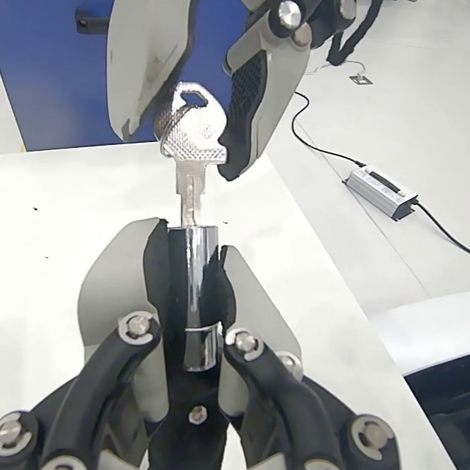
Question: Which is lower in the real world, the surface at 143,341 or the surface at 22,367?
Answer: The surface at 22,367

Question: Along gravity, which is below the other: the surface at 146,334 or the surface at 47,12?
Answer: The surface at 47,12

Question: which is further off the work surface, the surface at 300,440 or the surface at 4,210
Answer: The surface at 300,440

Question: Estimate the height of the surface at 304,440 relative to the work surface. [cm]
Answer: About 24.9 centimeters

